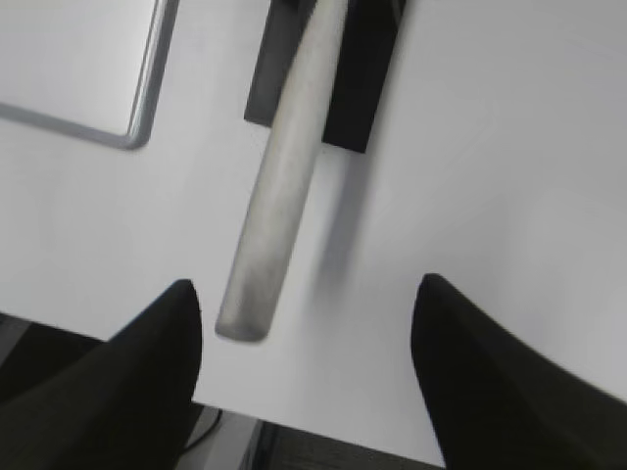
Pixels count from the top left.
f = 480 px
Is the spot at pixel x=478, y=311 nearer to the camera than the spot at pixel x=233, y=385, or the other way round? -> the spot at pixel x=478, y=311
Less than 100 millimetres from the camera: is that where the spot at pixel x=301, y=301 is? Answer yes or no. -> no
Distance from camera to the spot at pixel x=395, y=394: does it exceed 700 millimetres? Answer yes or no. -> no
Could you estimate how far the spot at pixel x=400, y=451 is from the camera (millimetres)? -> around 326 millimetres
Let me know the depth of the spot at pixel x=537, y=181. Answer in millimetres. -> around 302 millimetres
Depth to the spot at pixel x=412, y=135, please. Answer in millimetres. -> around 300 millimetres
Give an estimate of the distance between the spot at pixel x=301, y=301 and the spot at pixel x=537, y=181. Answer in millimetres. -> around 167 millimetres
